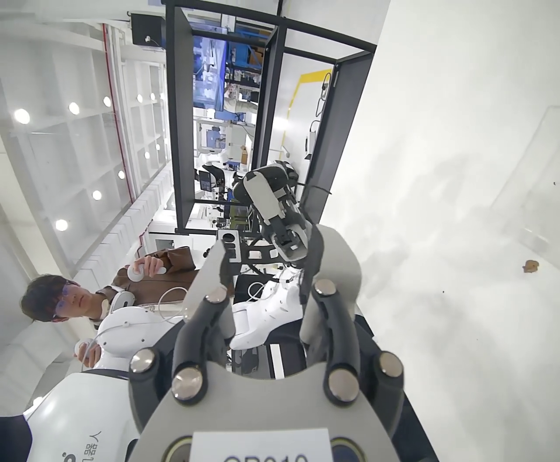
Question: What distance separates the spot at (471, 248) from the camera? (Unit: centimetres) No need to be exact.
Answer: Approximately 23 centimetres

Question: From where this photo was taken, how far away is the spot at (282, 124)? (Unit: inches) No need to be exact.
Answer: Approximately 105 inches

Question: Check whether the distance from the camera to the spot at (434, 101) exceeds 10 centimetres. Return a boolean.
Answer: True

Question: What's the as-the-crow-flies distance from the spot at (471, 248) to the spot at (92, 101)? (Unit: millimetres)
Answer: Approximately 4969 millimetres

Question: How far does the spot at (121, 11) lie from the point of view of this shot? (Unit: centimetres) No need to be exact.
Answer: Approximately 229 centimetres

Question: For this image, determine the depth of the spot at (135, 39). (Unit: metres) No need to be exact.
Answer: Approximately 2.55 metres

